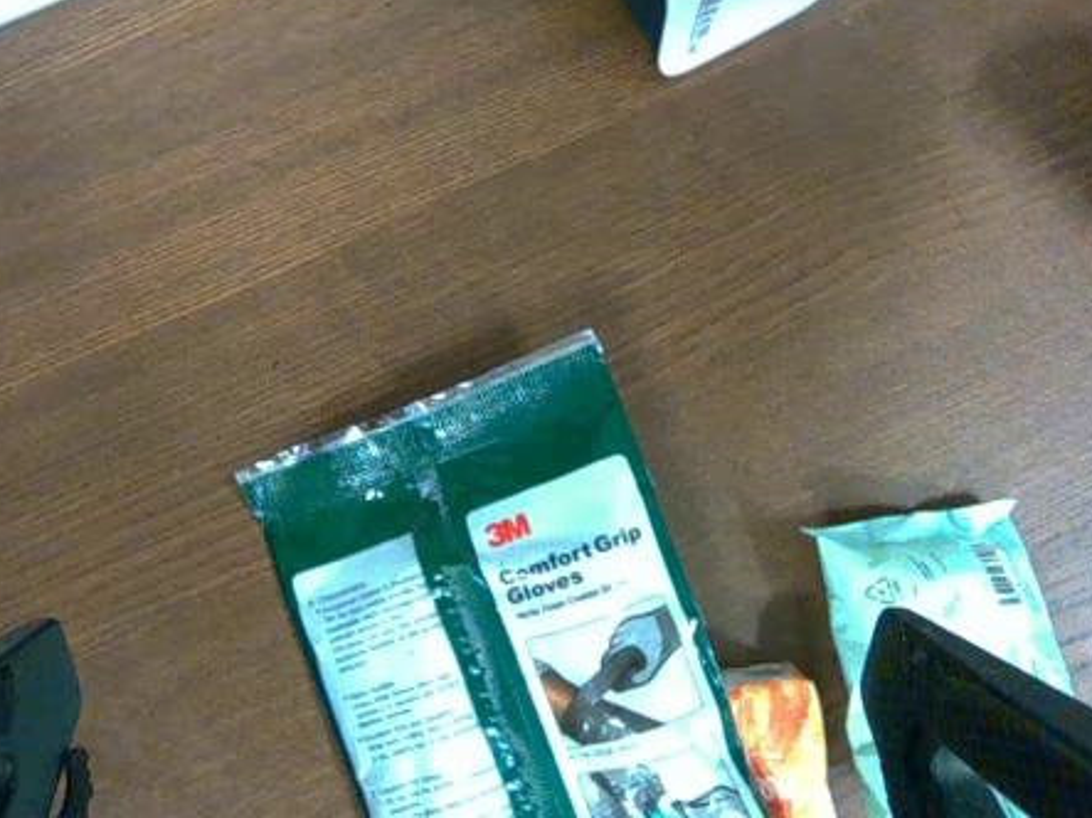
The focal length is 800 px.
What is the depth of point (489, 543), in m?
0.28
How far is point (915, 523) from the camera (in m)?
0.29
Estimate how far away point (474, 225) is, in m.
0.32
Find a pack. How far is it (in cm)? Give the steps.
Location: (491, 604)
Edge pixels: (330, 704), (682, 569)
Apparent size = √((682 - 330)² + (704 - 569)²) = 377 px
Real size ≈ 13.2 cm
Depth = focal length × real size / apparent size = 800 × 13.2 / 377 = 28.0 cm
